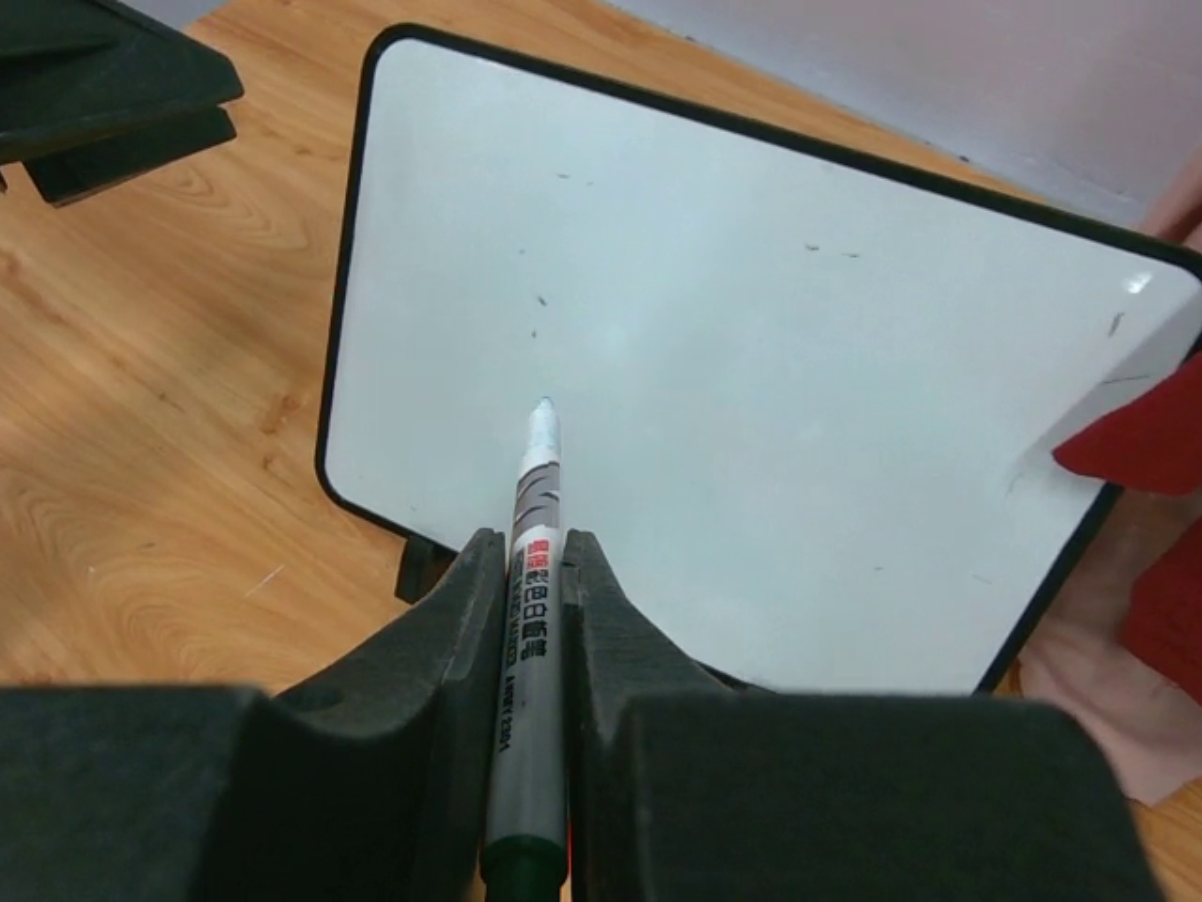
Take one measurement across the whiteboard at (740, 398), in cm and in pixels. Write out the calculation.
Actual span ≈ 29.6 cm
Opposite edges: (338, 279), (1105, 507)
Span in the image = √((1105 - 338)² + (507 - 279)²) = 800 px
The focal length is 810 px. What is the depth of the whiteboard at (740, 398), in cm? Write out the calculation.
Depth = focal length × actual span / span in the image = 810 × 29.6 / 800 = 30.0 cm
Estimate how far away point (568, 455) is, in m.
0.328
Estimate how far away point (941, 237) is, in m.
0.251
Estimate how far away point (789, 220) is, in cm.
26.6
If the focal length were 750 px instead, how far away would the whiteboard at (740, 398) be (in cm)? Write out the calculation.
Depth = focal length × actual span / span in the image = 750 × 29.6 / 800 = 27.8 cm
